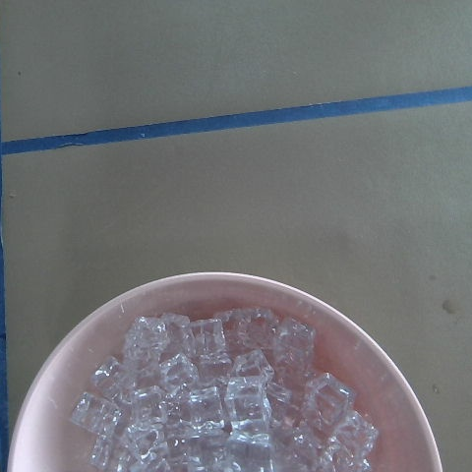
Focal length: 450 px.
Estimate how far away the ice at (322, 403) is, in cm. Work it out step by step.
True size ≈ 3.0 cm
Opposite edges: (308, 423), (339, 382)
Size in the image = sqrt((339 - 308)^2 + (423 - 382)^2) = 51 px
Distance = focal length * true size / size in the image = 450 * 3.0 / 51 = 26.5 cm
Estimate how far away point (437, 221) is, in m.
0.307
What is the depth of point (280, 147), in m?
0.324
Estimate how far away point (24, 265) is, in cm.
33.6
